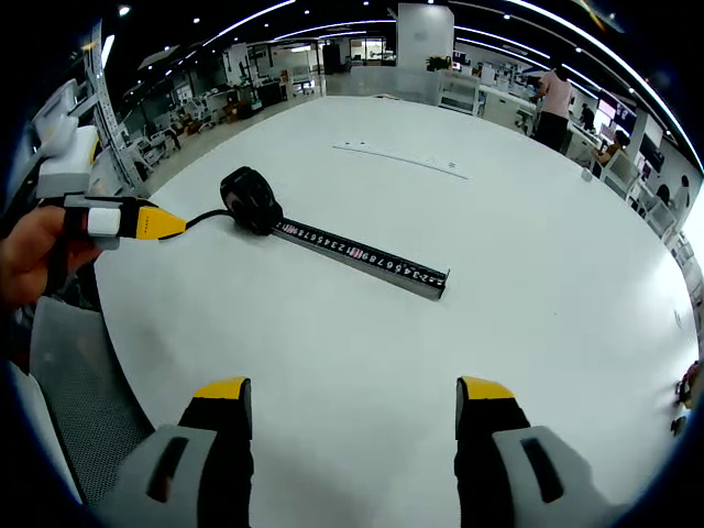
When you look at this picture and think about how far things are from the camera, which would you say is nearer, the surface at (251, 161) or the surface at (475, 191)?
the surface at (475, 191)
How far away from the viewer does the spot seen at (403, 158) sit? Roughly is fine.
42 cm
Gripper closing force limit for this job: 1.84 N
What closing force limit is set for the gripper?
The gripper's closing force limit is 1.84 N.
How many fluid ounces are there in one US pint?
16 fluid ounces
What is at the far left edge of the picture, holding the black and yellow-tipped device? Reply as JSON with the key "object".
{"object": "human hand"}
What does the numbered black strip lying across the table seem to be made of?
Thin metal, probably steel
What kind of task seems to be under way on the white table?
Handling a tape measure
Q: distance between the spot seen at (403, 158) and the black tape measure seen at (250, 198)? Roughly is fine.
31 cm
